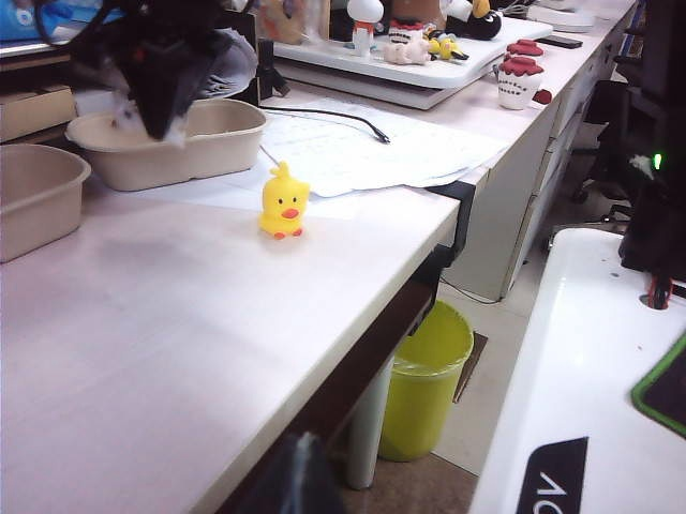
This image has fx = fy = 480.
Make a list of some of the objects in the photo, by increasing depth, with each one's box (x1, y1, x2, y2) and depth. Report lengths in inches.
- yellow toy figurine: [259, 162, 310, 240], 15.3 in
- beige plastic bin: [0, 145, 90, 262], 16.7 in
- cardboard box: [0, 85, 76, 141], 17.4 in
- beige plastic bin: [66, 99, 266, 191], 18.4 in
- white paper sheet: [263, 99, 506, 197], 22.2 in
- pink pig figurine: [384, 31, 431, 64], 28.3 in
- red and white cupcake toy: [497, 56, 552, 110], 29.0 in
- red and white cupcake toy: [388, 18, 423, 44], 29.1 in
- red and white cupcake toy: [506, 39, 543, 57], 30.0 in
- penguin plush toy: [445, 0, 502, 40], 35.1 in
- yellow-green trash can: [378, 301, 474, 462], 36.5 in
- black smartphone: [536, 34, 582, 48], 48.1 in

